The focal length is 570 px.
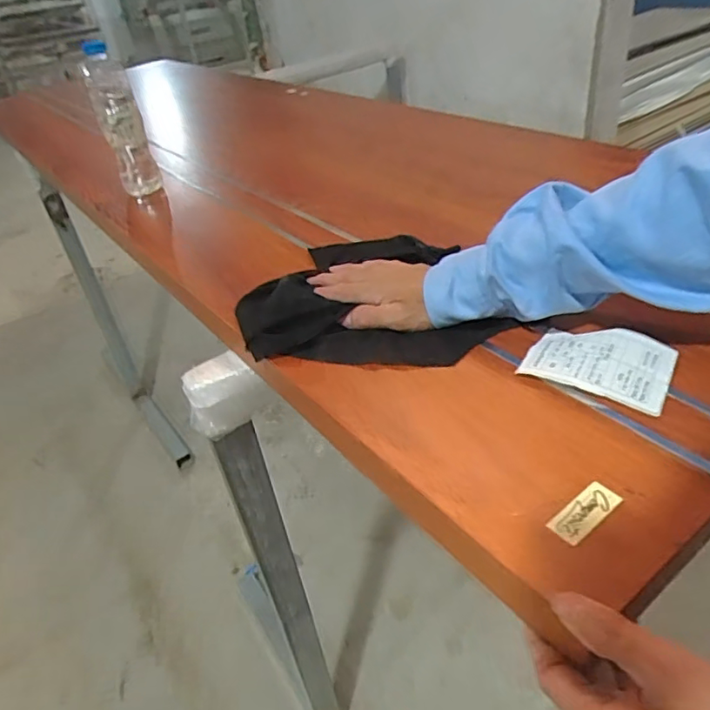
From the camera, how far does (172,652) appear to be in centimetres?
131.7

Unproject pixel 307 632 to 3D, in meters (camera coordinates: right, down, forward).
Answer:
(-0.077, 0.450, 0.929)

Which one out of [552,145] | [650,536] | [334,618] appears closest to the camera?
[650,536]

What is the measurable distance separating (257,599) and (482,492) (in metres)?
1.17

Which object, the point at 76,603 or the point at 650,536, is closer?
the point at 650,536

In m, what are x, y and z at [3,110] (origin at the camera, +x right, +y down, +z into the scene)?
(-0.892, -0.622, 1.452)

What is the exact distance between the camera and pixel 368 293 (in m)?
0.54

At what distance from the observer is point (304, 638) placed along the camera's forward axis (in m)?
0.93

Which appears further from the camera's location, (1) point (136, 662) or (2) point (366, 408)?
(1) point (136, 662)

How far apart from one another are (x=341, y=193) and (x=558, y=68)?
4.184 feet

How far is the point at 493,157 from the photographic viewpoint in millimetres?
849

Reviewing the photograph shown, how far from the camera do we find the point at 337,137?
1.00 meters

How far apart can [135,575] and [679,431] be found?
1.44m

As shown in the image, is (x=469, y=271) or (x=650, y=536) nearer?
(x=650, y=536)

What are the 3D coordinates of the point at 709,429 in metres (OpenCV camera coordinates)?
(0.245, 0.051, 0.395)

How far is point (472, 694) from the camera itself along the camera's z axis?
1.16 meters

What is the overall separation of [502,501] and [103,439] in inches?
77.55

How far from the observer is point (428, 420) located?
0.43 m

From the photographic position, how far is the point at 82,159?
1.17 m

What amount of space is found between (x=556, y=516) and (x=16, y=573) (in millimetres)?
1612

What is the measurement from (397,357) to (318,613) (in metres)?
1.24

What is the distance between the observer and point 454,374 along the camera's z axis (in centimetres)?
47.2

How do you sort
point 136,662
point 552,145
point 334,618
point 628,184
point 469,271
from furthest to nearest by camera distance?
1. point 334,618
2. point 136,662
3. point 552,145
4. point 469,271
5. point 628,184
